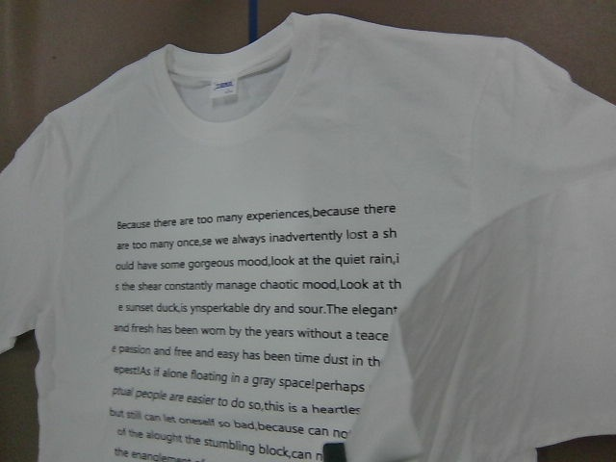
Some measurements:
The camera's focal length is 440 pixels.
- How big is the depth gap between point <115, 37> and point <266, 312>? A rough figure will do.
- 9 cm
- Tell me the distance from the camera to point <490, 173>. A rough figure will do.
- 38 cm
- From the camera's viewpoint, is point <16, 239> closer in than point <398, 115>? Yes or no?
- no
